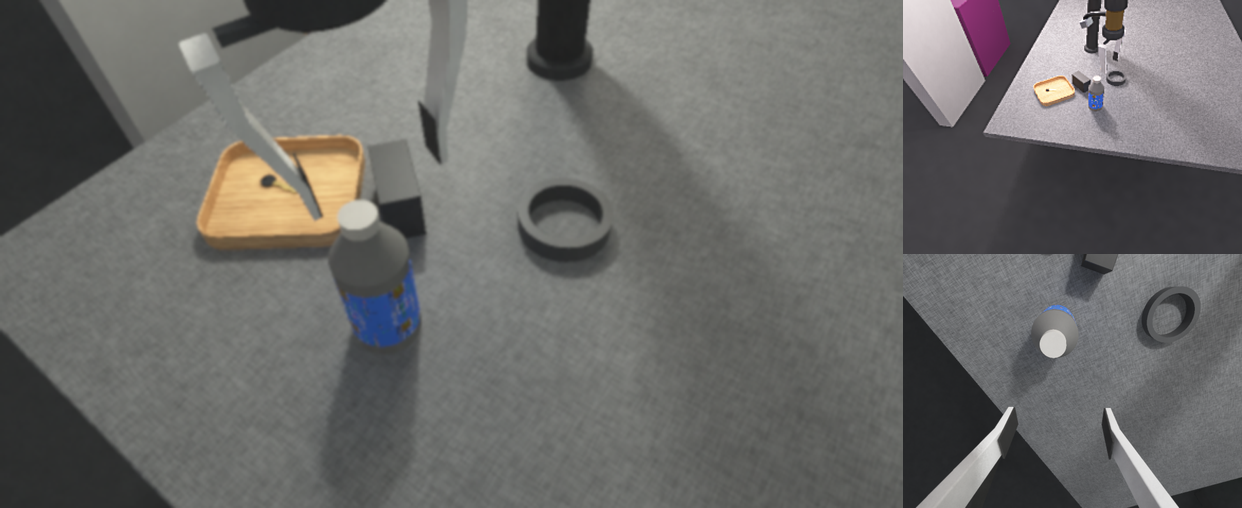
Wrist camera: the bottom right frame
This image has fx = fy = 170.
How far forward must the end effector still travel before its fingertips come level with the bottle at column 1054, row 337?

Estimated 6.9 centimeters.

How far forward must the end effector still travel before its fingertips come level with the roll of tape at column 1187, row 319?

Estimated 22.1 centimeters.

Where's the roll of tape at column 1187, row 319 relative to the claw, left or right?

Right!

